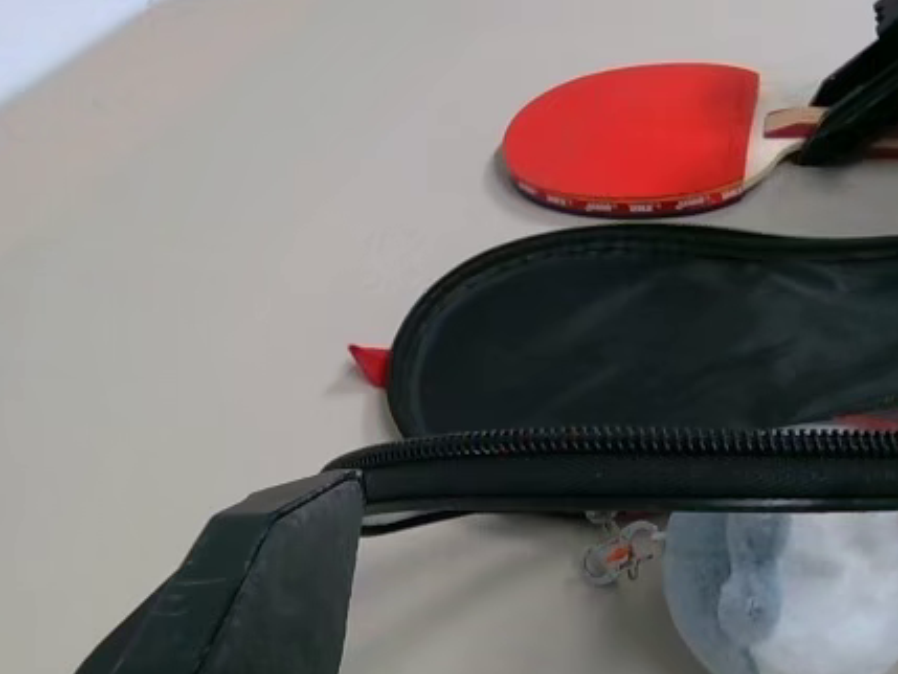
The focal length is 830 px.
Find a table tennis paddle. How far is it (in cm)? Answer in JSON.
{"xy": [666, 158], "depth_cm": 43.2}
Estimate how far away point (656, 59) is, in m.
0.532
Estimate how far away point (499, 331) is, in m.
0.347
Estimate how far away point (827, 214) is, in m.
0.391
